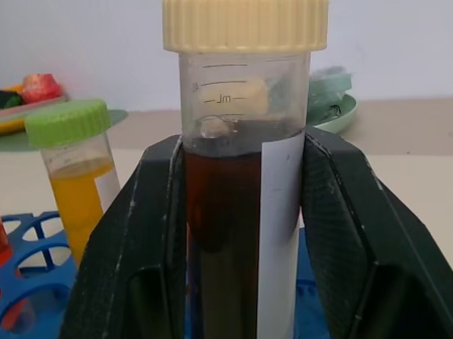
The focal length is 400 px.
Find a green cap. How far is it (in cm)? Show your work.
Location: (62, 124)
Endpoints: (27, 133), (108, 113)
Span in pixels = √((108 - 27)² + (133 - 113)²) = 83 px
Physical span ≈ 3.3 cm
Depth = focal length × physical span / span in pixels = 400 × 3.3 / 83 = 15.9 cm
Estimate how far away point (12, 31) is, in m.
0.811
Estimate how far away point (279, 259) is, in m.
0.087
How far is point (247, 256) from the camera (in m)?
0.084
